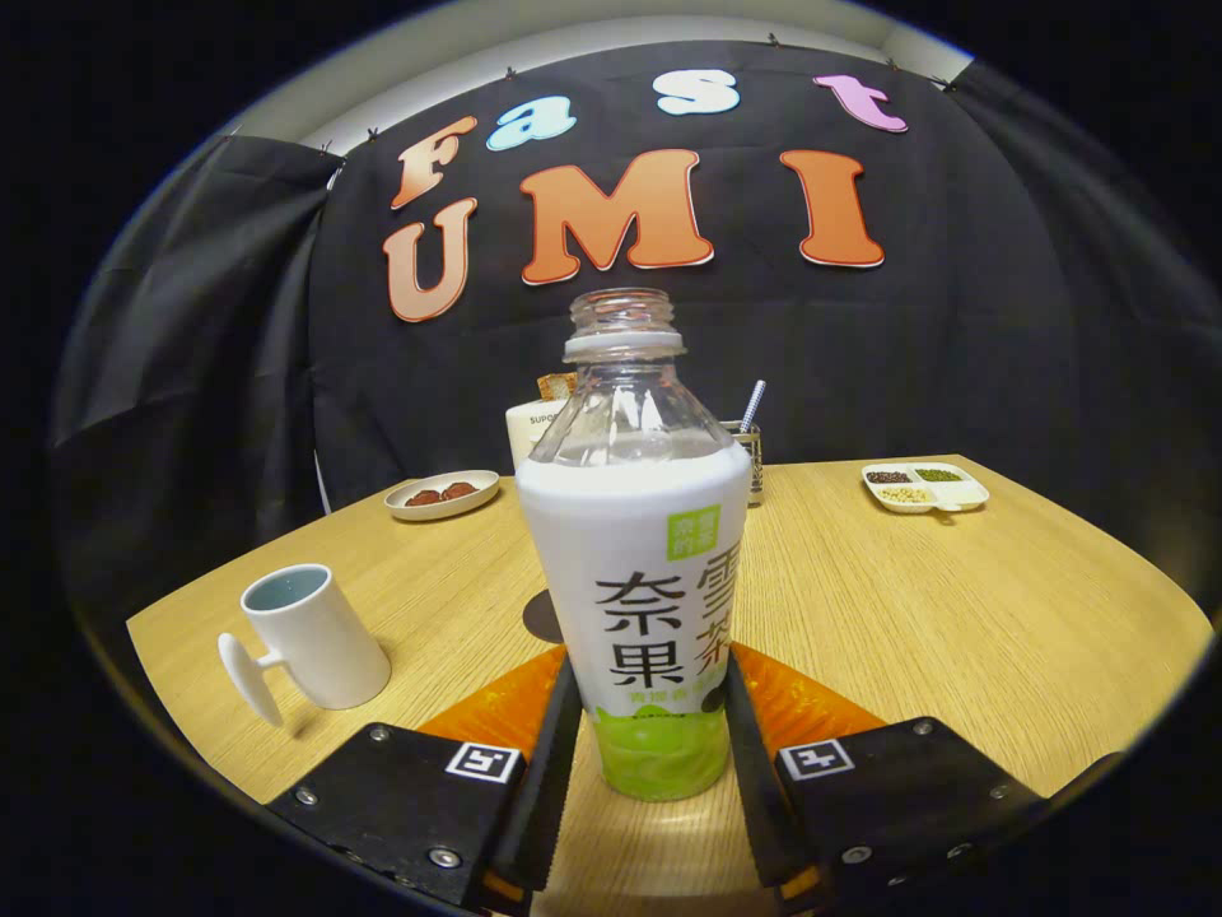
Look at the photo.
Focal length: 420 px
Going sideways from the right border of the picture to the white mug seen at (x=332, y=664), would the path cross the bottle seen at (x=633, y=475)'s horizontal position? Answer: yes
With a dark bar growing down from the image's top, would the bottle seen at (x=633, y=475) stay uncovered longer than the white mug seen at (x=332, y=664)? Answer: no
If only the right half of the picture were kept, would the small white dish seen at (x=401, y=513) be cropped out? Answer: yes
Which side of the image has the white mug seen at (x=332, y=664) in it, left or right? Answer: left
